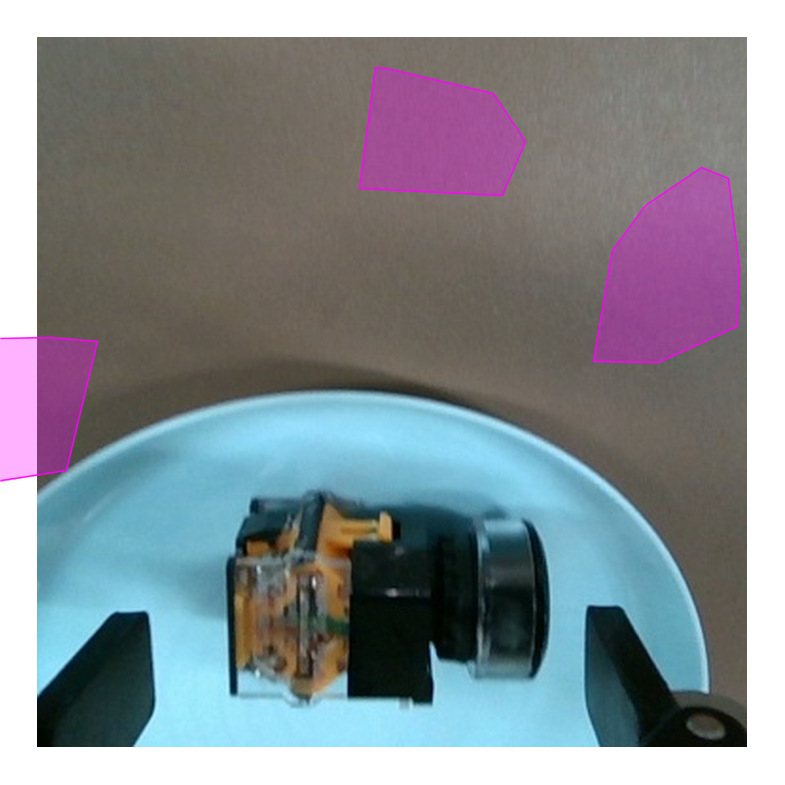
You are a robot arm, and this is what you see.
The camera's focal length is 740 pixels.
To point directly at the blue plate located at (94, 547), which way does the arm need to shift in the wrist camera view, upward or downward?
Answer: up
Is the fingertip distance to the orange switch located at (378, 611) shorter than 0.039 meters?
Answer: yes
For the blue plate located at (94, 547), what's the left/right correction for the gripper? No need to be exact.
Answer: left 0.07 meters
